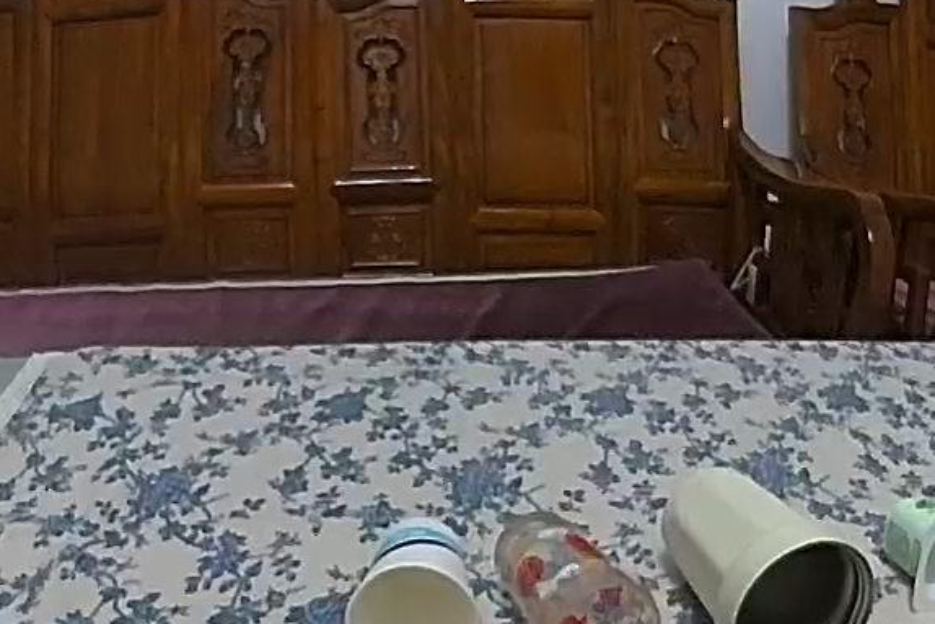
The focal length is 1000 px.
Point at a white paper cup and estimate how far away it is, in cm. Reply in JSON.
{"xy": [409, 616], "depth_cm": 53.9}
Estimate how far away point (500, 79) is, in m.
1.567
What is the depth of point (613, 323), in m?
1.385
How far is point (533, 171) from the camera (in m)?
1.598
